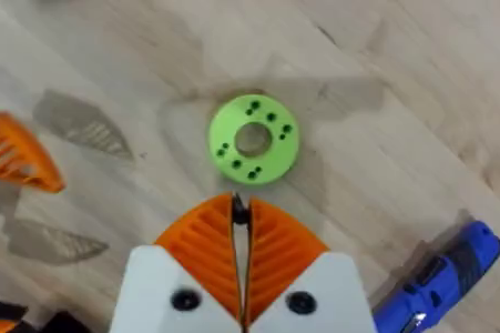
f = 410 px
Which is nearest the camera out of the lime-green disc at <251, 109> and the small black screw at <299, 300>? small black screw
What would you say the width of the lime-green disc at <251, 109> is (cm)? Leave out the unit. 8.7
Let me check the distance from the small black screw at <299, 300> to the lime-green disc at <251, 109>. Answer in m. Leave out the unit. 0.292
